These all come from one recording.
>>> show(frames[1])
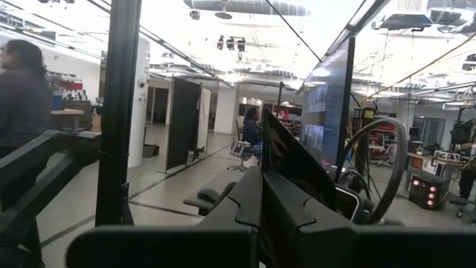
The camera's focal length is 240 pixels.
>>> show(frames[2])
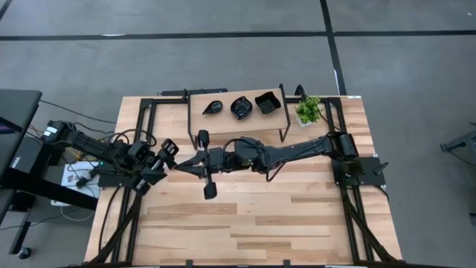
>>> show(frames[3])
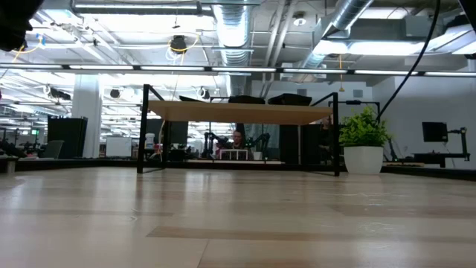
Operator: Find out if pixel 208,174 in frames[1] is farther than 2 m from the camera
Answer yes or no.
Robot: Yes
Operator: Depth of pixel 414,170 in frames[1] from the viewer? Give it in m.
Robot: Roughly 4.73 m
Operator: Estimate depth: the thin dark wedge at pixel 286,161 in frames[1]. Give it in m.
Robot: Roughly 0.12 m
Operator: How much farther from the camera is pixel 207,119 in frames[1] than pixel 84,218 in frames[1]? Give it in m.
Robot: Roughly 2.65 m
